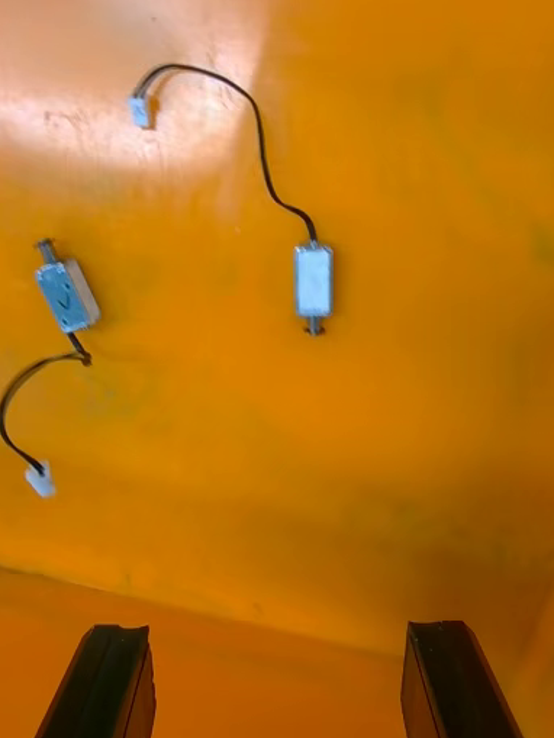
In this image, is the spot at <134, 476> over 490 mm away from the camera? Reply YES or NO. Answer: NO
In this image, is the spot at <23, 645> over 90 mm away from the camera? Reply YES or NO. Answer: YES
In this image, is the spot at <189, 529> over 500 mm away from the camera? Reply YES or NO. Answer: NO
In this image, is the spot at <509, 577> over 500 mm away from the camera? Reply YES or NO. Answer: NO
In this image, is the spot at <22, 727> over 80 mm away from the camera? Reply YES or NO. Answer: YES
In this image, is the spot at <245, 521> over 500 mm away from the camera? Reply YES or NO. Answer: NO
